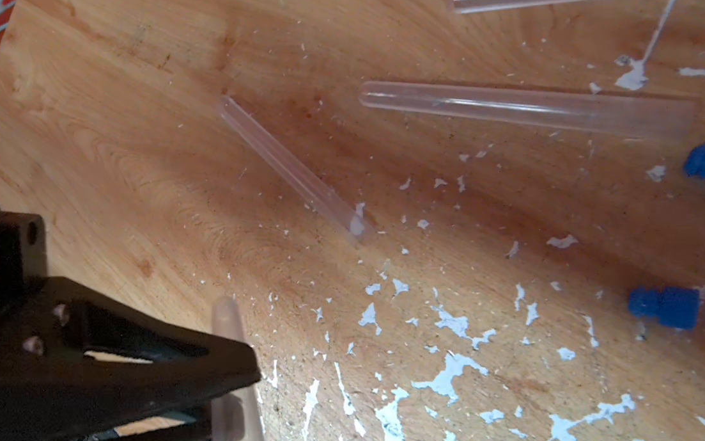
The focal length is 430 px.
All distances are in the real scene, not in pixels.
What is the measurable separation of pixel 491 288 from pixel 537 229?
0.112 ft

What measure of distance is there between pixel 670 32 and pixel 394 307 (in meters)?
0.17

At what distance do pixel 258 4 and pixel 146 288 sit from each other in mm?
218

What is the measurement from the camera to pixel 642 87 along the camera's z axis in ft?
0.80

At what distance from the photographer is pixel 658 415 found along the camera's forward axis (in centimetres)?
21.4

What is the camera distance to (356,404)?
24.9cm

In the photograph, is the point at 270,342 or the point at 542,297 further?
the point at 270,342

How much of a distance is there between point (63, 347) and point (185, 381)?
0.04 meters

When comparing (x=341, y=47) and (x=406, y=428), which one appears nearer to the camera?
(x=406, y=428)

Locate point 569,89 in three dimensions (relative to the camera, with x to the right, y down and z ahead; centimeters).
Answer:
(10.2, -5.8, 25.3)

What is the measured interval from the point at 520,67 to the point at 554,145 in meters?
0.04

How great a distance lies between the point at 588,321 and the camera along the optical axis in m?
0.23

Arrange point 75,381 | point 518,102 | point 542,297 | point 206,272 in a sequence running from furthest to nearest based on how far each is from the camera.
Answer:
1. point 206,272
2. point 518,102
3. point 542,297
4. point 75,381

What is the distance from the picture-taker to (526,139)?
25.3cm

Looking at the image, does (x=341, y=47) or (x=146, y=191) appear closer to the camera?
(x=341, y=47)

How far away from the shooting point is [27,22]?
0.43 m

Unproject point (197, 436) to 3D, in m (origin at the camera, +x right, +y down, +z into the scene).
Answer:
(-0.044, 0.057, 0.110)

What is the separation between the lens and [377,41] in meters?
0.29

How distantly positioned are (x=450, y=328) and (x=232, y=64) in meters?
0.23

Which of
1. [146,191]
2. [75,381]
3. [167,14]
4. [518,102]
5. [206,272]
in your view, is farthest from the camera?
[167,14]

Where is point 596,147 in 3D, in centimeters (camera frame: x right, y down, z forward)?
(11.2, -3.0, 24.3)

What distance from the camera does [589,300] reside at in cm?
23.0

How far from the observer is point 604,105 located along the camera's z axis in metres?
0.25
